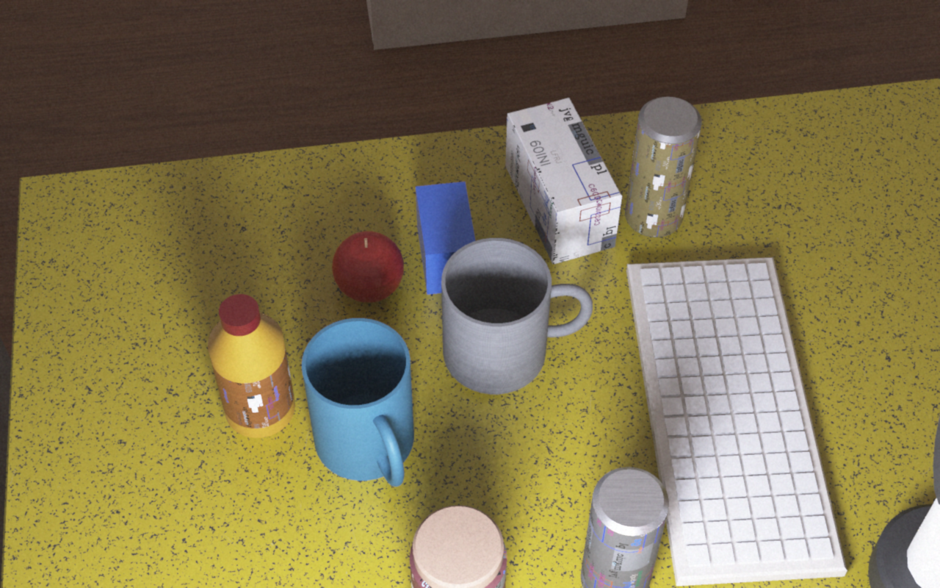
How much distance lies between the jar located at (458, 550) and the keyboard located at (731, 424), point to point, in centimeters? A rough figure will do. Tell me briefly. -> About 29cm, straight-line.
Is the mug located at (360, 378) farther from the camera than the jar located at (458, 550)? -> Yes.
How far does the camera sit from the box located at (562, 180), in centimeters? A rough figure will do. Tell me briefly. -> About 124cm from the camera.
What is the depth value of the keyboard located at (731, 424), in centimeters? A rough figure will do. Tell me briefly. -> I'd say 116cm.
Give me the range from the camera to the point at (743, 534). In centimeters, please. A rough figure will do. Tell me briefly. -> About 110cm from the camera.
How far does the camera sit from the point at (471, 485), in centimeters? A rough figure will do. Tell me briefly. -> Estimated at 115cm.
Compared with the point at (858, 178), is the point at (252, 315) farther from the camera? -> No.
